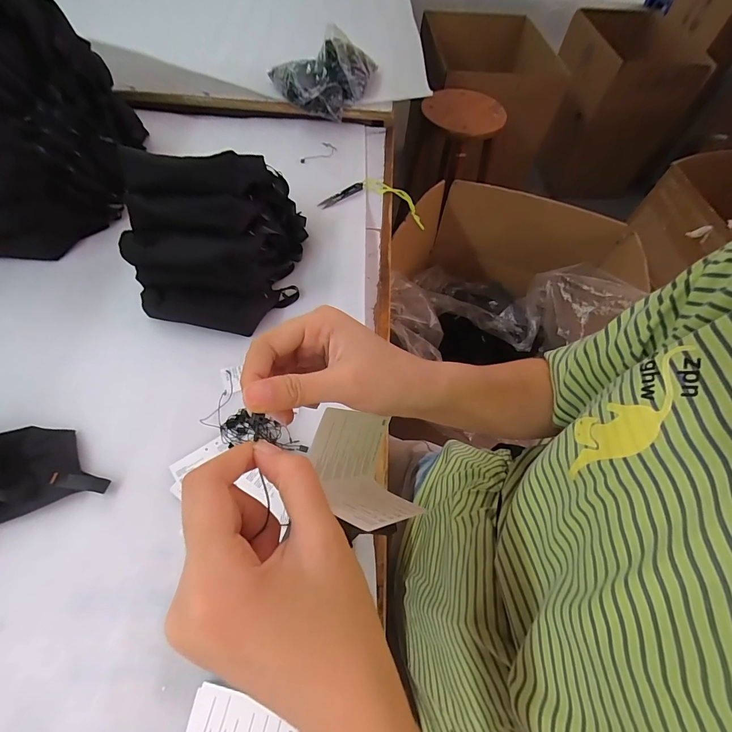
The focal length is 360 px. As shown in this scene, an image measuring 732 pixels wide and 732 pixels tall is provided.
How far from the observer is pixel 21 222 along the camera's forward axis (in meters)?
0.52

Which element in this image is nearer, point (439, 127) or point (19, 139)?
point (19, 139)

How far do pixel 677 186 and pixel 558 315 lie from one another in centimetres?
64.7

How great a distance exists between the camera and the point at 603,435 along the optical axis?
23.6 centimetres

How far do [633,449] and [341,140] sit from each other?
788 millimetres

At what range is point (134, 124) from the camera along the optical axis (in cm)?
69.8

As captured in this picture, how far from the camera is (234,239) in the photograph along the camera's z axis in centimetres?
48.2

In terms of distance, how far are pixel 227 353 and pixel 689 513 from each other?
0.49 meters

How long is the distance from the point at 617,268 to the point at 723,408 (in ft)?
3.39

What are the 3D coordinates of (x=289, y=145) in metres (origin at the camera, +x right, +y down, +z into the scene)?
(-0.163, -0.469, 0.766)

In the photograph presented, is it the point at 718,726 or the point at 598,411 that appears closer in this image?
the point at 718,726

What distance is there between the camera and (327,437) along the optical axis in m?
0.21

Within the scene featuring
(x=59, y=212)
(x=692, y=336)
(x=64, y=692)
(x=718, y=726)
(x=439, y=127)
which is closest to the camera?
(x=718, y=726)

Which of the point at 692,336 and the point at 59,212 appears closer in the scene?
the point at 692,336

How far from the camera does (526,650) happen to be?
25.0cm

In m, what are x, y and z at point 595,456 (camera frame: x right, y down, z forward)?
(0.151, 0.060, 0.236)

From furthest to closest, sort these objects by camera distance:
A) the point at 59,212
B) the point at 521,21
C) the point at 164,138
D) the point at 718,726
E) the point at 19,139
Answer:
the point at 521,21 > the point at 164,138 > the point at 59,212 > the point at 19,139 > the point at 718,726

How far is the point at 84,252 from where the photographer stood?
58.2 centimetres

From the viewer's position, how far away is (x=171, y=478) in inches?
16.35

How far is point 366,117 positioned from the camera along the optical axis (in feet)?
2.60

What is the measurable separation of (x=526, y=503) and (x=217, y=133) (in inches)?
35.94

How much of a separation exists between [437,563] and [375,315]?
338mm

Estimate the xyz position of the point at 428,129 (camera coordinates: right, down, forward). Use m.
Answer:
(0.193, -0.736, 1.121)
